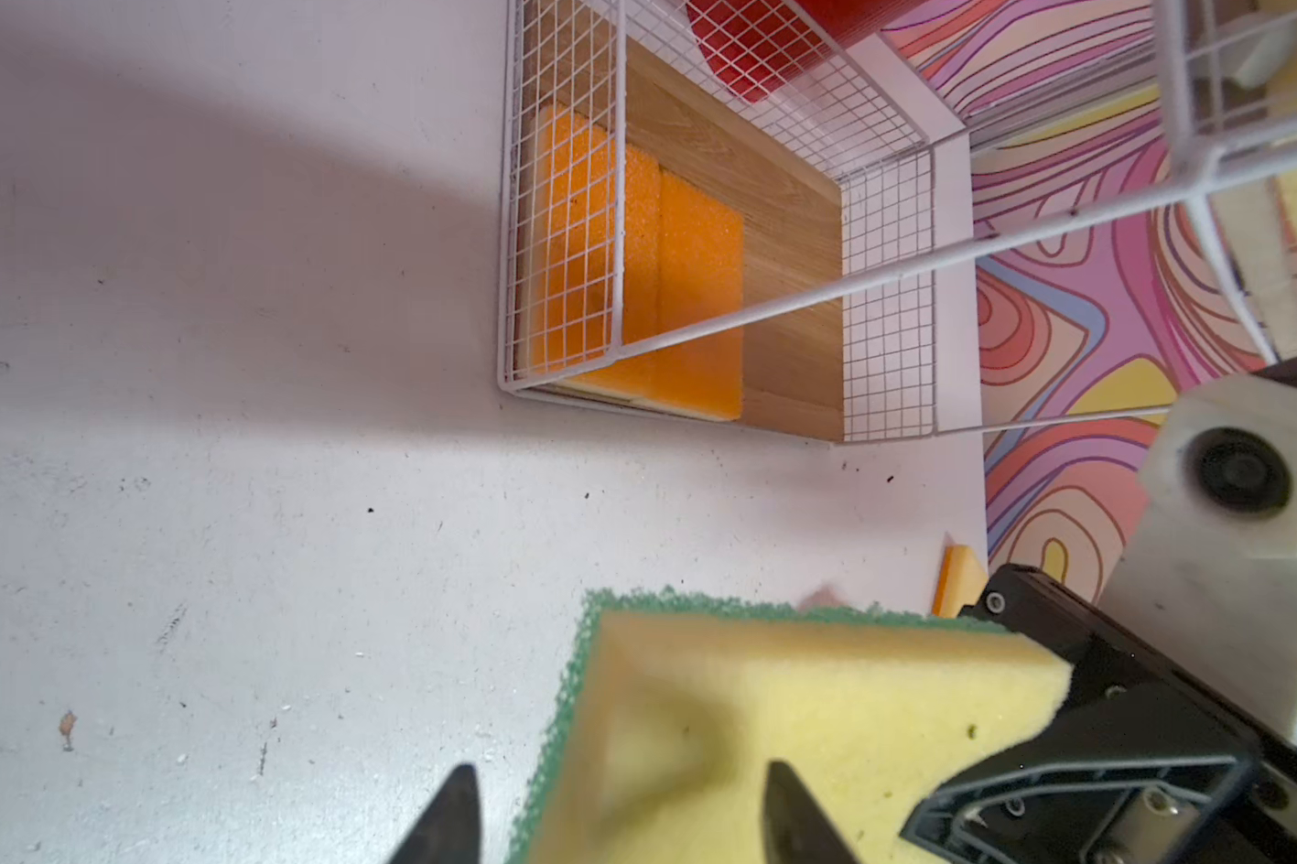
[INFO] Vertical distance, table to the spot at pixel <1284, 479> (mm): 246
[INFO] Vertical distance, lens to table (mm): 251
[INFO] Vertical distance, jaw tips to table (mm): 177
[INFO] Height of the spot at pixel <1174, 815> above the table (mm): 225
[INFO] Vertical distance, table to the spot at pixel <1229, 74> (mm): 244
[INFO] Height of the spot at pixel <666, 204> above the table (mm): 33
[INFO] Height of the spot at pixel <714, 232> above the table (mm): 33
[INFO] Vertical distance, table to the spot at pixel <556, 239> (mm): 33
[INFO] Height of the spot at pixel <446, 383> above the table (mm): 0
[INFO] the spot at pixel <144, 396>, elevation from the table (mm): 0
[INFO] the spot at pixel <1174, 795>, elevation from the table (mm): 225
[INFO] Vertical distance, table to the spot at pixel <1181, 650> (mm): 224
